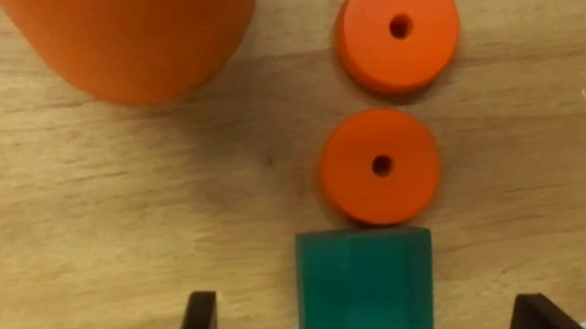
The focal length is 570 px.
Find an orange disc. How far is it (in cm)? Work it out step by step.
Pixel: (397, 19)
Edges: (336, 31), (459, 31)
Span in pixels = 459 − 336 = 123 px
Physical span ≈ 3.7 cm
Distance from the camera = focal length × physical span ÷ span in pixels = 570 × 3.7 ÷ 123 = 17.1 cm
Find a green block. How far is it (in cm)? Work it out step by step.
Pixel: (363, 267)
Edges: (299, 305), (432, 299)
Span in pixels = √((432 − 299)² + (305 − 299)²) = 133 px
Physical span ≈ 3.7 cm
Distance from the camera = focal length × physical span ÷ span in pixels = 570 × 3.7 ÷ 133 = 15.9 cm
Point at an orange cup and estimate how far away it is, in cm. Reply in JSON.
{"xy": [133, 31], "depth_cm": 12.7}
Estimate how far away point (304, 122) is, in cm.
18.1
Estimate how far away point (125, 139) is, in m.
0.180
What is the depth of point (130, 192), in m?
0.181
